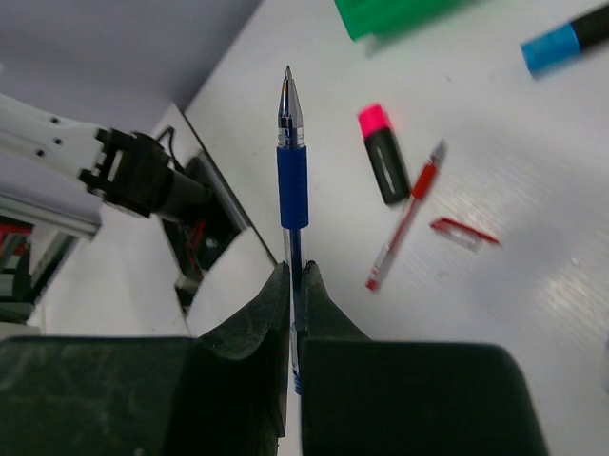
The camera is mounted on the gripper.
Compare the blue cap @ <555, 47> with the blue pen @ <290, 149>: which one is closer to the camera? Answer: the blue pen
